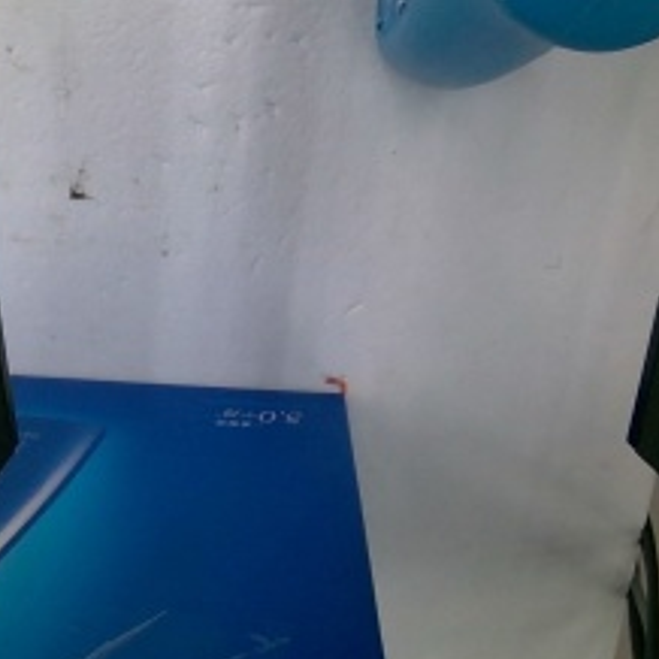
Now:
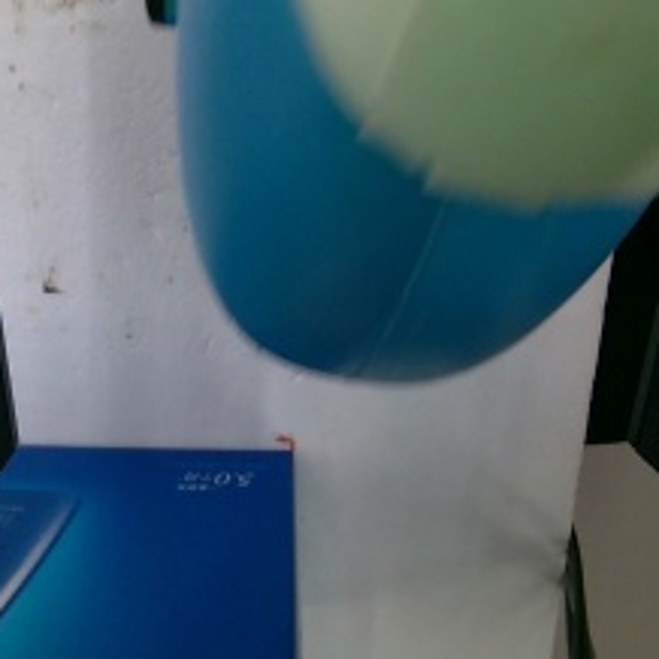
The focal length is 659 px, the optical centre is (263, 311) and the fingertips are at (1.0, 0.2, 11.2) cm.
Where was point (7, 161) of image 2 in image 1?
[37, 41]
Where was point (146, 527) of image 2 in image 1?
[183, 459]
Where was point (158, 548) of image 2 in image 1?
[199, 481]
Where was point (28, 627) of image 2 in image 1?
[47, 556]
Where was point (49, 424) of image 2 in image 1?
[70, 354]
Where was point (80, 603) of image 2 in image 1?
[108, 533]
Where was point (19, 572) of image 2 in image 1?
[34, 500]
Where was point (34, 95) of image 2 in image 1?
out of view
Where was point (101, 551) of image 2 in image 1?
[131, 481]
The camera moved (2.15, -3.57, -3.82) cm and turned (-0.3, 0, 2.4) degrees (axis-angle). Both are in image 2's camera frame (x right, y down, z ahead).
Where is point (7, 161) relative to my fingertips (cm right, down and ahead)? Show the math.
Same point in image 1: (37, 41)
Lens distortion: small
With the camera's turn undone = (37, 41) rotated by (0.3, 0, -2.4) degrees = (25, 47)
Disparity in y = 47 - 161 = -114 px
Pixels from centre = 47 - 311 = -264 px
Depth = (focal length × move down - pixels from centre × move ahead) / disparity = (659 × (-3.57) - (-264) × (-3.82)) / (-114) = (-2352.63 - 1008.48) / (-114) = -3361.11 / (-114) = 29.5 cm
Right of the camera = (x - centre x) × depth / focal length = (7 - 263) × 29.5 / 659 = -11.5 cm
Down from the camera = (y - centre y) × depth / focal length = (161 - 311) × 29.5 / 659 = -6.7 cm
Offset = (right, down, depth) - fingertips = (-11.5, -6.7, 29.5) - (1.0, 0.2, 11.2) = (-12.5, -6.9, 18.3) cm
Between the fingers? no
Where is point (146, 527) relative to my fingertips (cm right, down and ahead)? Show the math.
Same point in image 1: (183, 459)
Lens distortion: small
With the camera's turn undone = (183, 459) rotated by (0.3, 0, -2.4) degrees = (189, 459)
Disparity in y = 459 - 527 = -68 px
Pixels from centre = 459 - 311 = 148 px
Depth = (focal length × move down - pixels from centre × move ahead) / disparity = (659 × (-3.57) - 148 × (-3.82)) / (-68) = (-2352.63 - (-565.36)) / (-68) = -1787.27 / (-68) = 26.3 cm
Right of the camera = (x - centre x) × depth / focal length = (146 - 263) × 26.3 / 659 = -4.7 cm
Down from the camera = (y - centre y) × depth / focal length = (527 - 311) × 26.3 / 659 = 8.6 cm
Offset = (right, down, depth) - fingertips = (-4.7, 8.6, 26.3) - (1.0, 0.2, 11.2) = (-5.7, 8.4, 15.1) cm
Between the fingers? no
